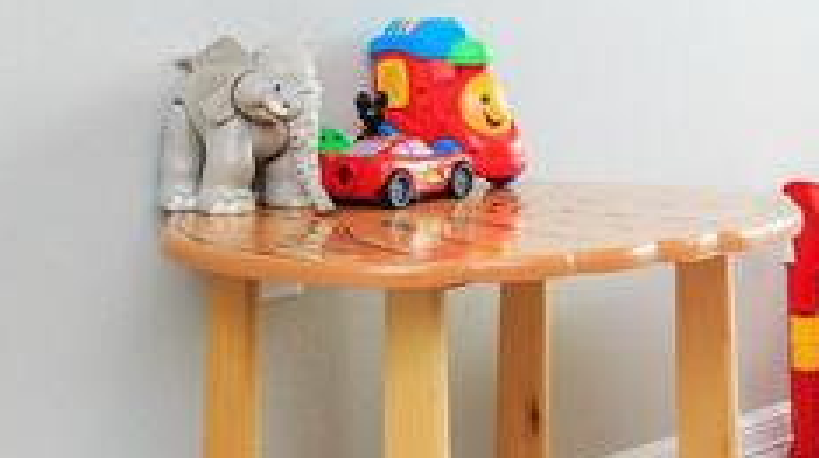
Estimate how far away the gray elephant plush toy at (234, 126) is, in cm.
173.0
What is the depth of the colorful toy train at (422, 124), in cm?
188.7
